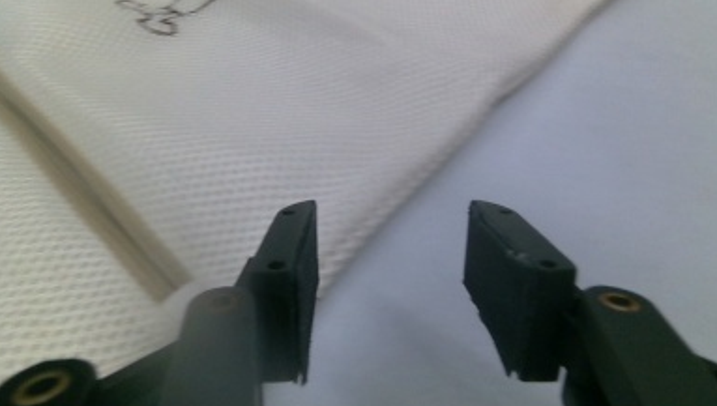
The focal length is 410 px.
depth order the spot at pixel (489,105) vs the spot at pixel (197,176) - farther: spot at pixel (489,105)
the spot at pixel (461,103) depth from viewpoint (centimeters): 21
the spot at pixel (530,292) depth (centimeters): 7
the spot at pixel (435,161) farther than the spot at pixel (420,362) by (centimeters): 5
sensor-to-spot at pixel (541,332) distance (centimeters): 7
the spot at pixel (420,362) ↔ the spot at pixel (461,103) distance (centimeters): 13
